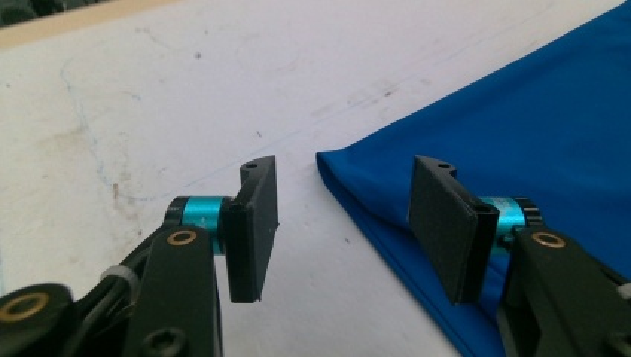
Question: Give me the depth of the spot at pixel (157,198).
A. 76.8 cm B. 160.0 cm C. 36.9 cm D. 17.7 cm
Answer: D

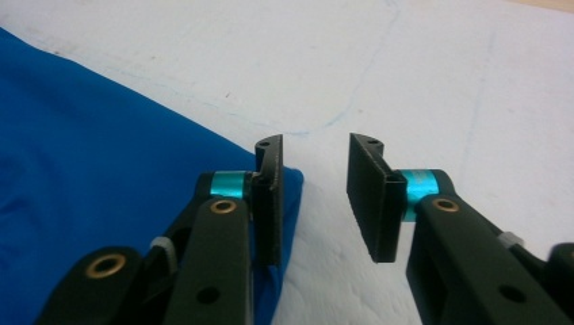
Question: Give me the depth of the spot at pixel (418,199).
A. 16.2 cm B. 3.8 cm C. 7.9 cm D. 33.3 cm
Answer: C

